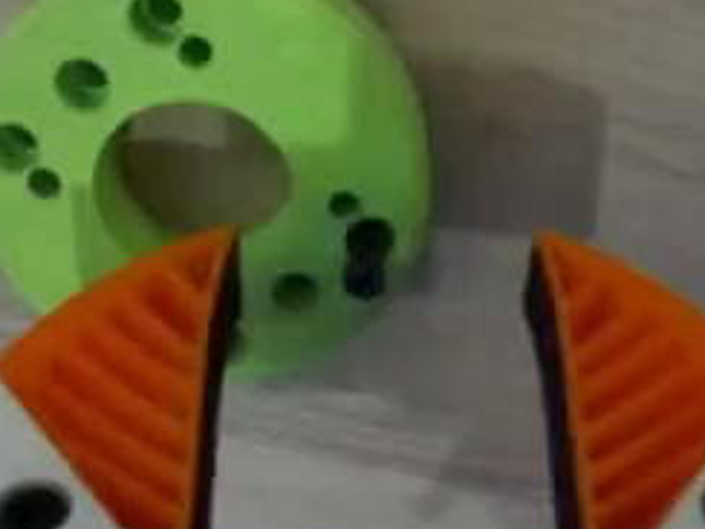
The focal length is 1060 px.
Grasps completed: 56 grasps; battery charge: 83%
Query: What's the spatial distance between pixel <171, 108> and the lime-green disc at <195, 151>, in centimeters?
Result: From pixel <171, 108> to the lime-green disc at <195, 151> it is 1.0 centimetres.
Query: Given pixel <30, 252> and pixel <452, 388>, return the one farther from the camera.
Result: Depth comparison of pixel <30, 252> and pixel <452, 388>: the farther is pixel <452, 388>.
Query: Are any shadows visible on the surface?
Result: Yes, shadows are visible on the surface.
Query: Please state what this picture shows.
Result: The picture shows a round green object with a central opening and several smaller holes, lying on a pale surface near two orange gripper fingers.
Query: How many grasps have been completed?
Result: A total of 56 grasps have been completed.
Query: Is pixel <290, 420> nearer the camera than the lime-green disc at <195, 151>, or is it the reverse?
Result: Between the lime-green disc at <195, 151> and pixel <290, 420>, the nearer to the camera turns out to be the lime-green disc at <195, 151>.
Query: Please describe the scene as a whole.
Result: A bright green, ring-shaped object with several small dark holes rests on a pale, greyish surface. Two ridged orange gripper fingers with dark inner edges extend into view from the lower left and lower right, and the left one overlaps part of the green object. Soft shadows fall across the surface, and the image is somewhat blurred.
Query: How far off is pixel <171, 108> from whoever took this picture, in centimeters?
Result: The range from the camera to pixel <171, 108> is 21.3 centimetres.
